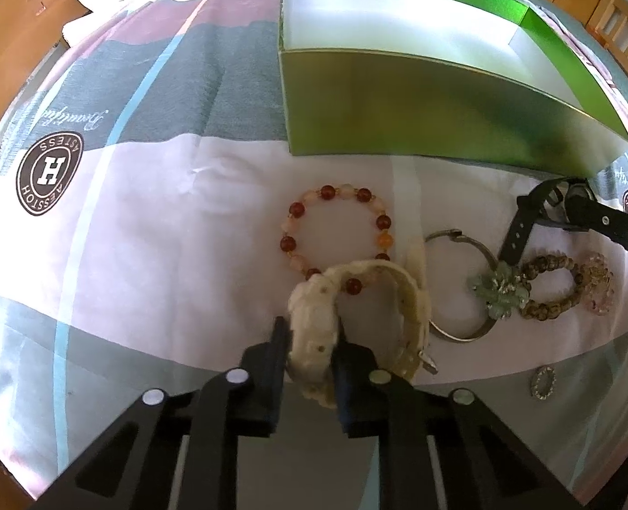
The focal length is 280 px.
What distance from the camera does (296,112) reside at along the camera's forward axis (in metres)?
0.115

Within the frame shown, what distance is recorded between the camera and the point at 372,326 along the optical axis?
12.7cm

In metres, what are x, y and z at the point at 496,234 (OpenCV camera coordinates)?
(0.111, -0.012, 0.140)

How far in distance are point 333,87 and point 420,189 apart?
0.077m

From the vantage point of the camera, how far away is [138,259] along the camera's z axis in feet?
0.438

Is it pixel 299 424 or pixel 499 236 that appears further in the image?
pixel 499 236

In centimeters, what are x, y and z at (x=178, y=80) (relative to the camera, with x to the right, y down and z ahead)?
(-10.8, -14.1, 17.0)

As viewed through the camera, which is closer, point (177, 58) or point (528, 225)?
point (528, 225)

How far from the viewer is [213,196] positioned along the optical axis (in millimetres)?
143

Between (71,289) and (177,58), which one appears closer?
(71,289)

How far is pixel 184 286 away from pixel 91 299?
0.070 metres

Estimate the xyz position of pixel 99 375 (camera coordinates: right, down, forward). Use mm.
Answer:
(-126, 72, 115)

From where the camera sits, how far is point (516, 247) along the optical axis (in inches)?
5.15

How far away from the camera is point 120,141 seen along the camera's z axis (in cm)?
15.5

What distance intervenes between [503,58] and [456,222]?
250mm

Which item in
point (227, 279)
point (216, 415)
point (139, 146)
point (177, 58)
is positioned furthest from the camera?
point (177, 58)

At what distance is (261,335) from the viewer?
125 mm

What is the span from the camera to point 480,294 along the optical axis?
5.16 inches

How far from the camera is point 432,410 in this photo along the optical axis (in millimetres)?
68

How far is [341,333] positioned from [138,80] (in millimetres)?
262

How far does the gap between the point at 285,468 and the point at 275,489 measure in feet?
0.053

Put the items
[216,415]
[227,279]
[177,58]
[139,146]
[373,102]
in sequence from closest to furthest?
[216,415] < [373,102] < [227,279] < [139,146] < [177,58]

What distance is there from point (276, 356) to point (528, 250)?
0.163 m
